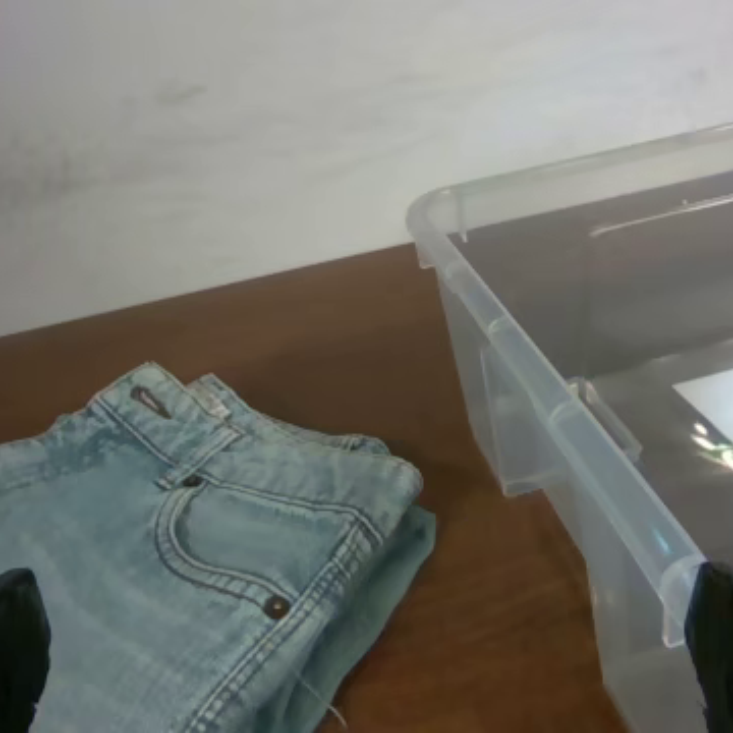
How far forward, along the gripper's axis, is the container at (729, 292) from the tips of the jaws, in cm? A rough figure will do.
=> 30 cm
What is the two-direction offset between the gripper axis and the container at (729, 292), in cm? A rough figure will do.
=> right by 21 cm and down by 6 cm
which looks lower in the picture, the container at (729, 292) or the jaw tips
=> the jaw tips
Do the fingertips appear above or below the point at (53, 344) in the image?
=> below
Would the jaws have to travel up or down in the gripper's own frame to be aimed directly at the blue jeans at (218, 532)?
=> down
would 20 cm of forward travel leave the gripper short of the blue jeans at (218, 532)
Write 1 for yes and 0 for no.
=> 0
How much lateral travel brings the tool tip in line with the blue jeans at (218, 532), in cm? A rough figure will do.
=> left by 7 cm
